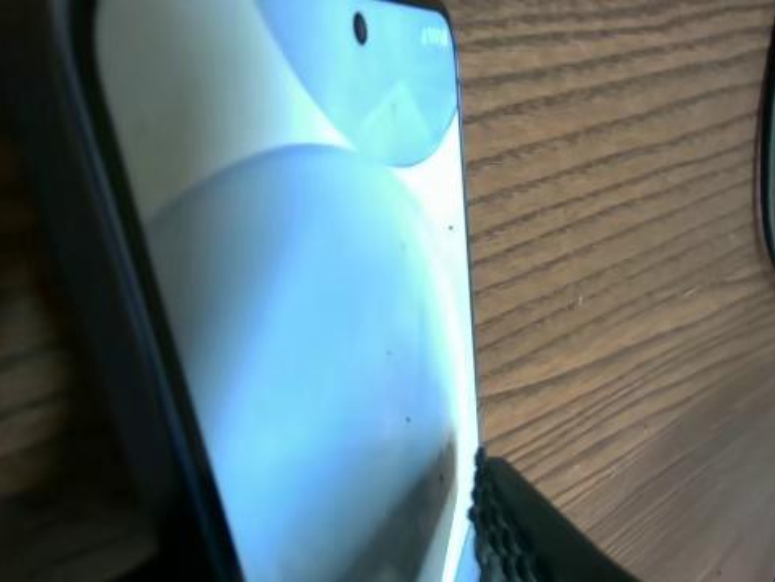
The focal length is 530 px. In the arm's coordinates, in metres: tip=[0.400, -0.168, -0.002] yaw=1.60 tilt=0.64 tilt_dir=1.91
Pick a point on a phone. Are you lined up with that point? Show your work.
Phone: pixel (236, 126)
Spot straight below the gripper: (381, 477)
Gap right in the picture ≈ -0.022 m
Gap up in the picture ≈ 0.061 m
Picture right, in the arm's axes = (cos(yaw), sin(yaw)) = (cos(1.60), sin(1.60)) = (-0.029, 1.000)
Picture up, in the arm's axes = (-sin(yaw), cos(yaw)) = (-1.000, -0.029)
Move = gap right × picture right + gap up × picture up = -0.022 × (-0.029, 1.000) + 0.061 × (-1.000, -0.029) = (-0.060, -0.024) m
New position = tip + move = (0.400, -0.168) + (-0.060, -0.024) = (0.340, -0.192) m
Length of the move = √((-0.060)² + (-0.024)²) = 0.065 m
Lined up (within 0.02 m)? 0.065 ≥ 0.02, so no
